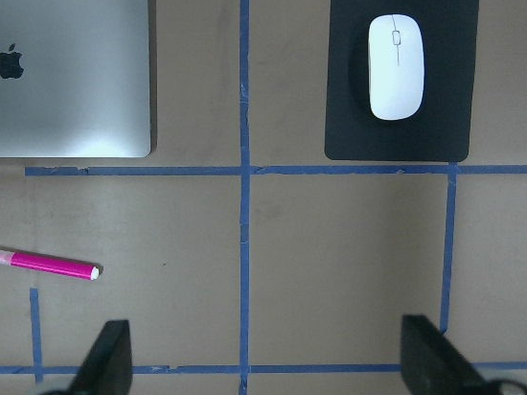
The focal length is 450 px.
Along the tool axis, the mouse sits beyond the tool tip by 32.2 centimeters.
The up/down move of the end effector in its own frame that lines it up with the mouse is 16.2 centimeters up.
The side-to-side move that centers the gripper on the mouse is 15.7 centimeters right.
